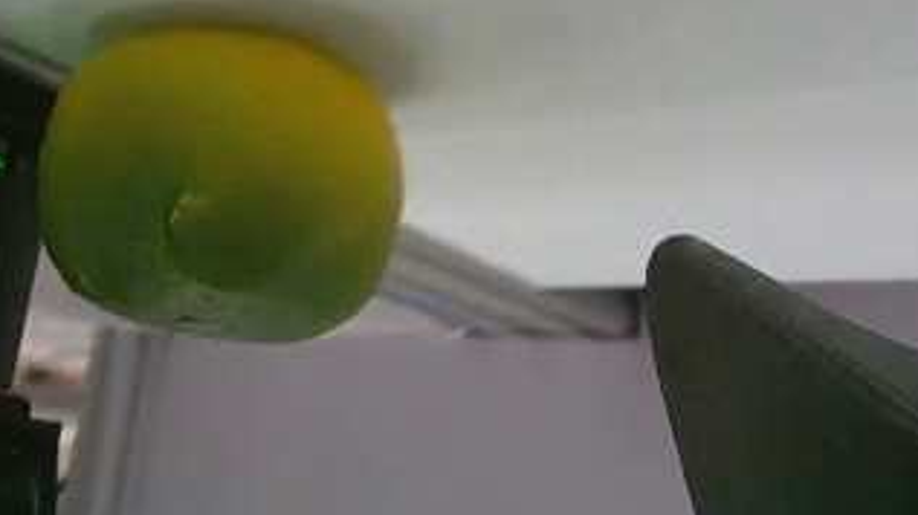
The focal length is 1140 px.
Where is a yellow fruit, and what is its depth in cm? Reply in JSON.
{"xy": [218, 192], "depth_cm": 20.5}
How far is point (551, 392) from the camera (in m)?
0.479
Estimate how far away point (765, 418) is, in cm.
11.2
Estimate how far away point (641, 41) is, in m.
0.218
